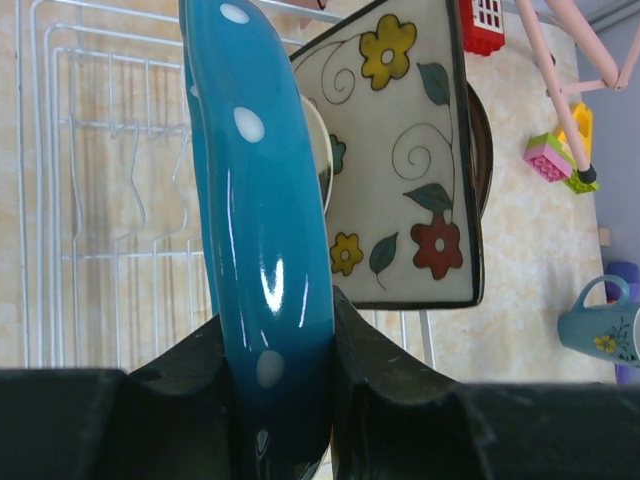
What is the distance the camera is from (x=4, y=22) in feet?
1.111

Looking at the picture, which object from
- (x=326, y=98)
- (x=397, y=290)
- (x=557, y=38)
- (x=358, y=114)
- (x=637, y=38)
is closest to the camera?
(x=397, y=290)

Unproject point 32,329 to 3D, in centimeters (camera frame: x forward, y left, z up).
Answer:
(32.9, 23.0, -7.2)

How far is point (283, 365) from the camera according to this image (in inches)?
3.37

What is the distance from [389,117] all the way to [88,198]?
25.8cm

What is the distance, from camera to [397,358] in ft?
0.278

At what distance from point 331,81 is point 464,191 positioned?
0.152m

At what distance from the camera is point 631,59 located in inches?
21.12

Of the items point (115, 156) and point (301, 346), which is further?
point (115, 156)

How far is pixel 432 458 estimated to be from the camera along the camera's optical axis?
0.045m

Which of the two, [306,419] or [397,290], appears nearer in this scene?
[306,419]

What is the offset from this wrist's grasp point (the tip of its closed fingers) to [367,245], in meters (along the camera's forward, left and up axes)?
(0.168, -0.044, 0.015)

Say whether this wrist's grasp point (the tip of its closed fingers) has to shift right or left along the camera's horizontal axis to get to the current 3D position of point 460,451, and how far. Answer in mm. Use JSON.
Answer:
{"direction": "right", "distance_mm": 22}

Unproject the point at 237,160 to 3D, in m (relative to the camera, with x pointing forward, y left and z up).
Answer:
(0.082, 0.016, 0.015)

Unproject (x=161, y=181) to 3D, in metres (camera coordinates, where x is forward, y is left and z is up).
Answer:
(0.390, 0.147, 0.054)

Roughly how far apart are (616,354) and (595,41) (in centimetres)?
38.3

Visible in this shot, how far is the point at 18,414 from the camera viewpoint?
0.030 metres

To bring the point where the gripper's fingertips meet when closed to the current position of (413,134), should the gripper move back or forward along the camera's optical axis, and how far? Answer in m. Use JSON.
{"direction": "forward", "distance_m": 0.143}

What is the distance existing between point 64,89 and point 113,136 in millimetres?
55

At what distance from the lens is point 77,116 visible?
1.179 feet

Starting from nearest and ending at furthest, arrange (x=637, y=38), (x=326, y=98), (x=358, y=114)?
1. (x=358, y=114)
2. (x=326, y=98)
3. (x=637, y=38)

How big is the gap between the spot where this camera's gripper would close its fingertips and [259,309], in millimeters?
67

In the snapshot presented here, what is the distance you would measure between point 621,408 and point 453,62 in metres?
0.263

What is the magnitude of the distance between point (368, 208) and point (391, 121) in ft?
0.207

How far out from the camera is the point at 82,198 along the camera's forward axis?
0.356 meters

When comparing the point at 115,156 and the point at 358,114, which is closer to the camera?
the point at 358,114

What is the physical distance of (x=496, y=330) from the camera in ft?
1.916
